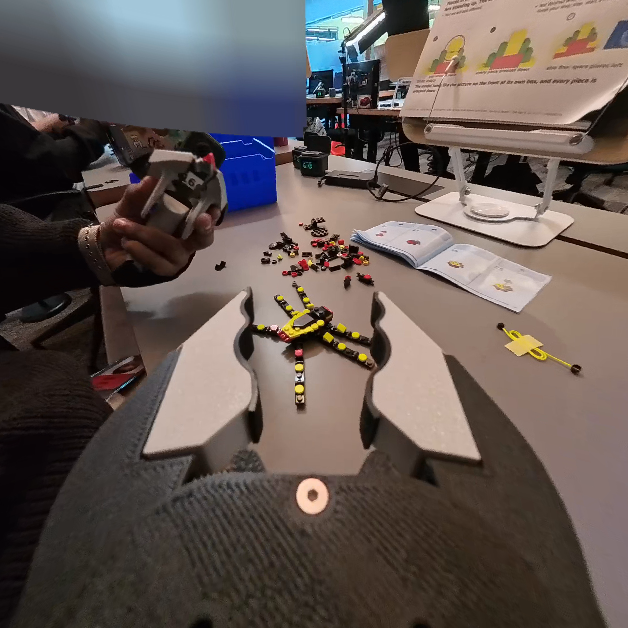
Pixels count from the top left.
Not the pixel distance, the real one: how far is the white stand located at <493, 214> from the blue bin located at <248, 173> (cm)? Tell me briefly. Roughly 47.7cm in a straight line.
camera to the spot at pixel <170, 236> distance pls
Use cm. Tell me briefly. Looks like 27.1cm.
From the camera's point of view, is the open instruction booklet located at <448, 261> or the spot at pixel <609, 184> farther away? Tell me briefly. Farther: the spot at pixel <609, 184>
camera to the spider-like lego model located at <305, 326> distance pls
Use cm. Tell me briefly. 27.2cm.
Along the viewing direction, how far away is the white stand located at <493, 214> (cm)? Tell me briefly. Estimated at 46.8cm.
